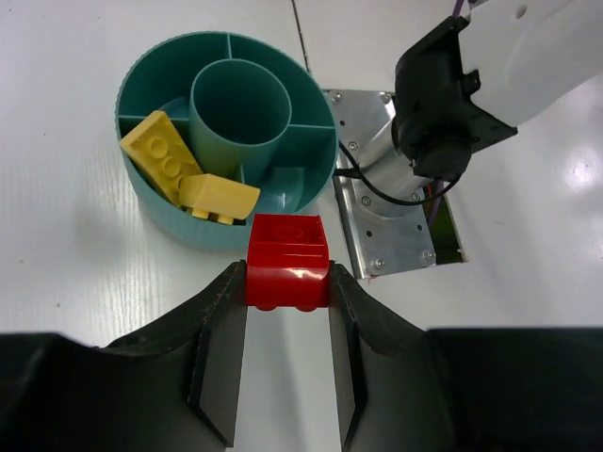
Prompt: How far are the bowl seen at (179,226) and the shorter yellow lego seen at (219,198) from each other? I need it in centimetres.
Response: 5 centimetres

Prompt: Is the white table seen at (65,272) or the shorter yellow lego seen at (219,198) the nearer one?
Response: the shorter yellow lego

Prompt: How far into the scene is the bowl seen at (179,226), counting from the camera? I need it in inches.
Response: 9 inches

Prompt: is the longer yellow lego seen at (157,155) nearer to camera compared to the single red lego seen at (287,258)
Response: no

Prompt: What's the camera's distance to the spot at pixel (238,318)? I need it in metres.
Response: 0.12 metres

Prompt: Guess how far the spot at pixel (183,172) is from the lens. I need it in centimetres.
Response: 24 centimetres

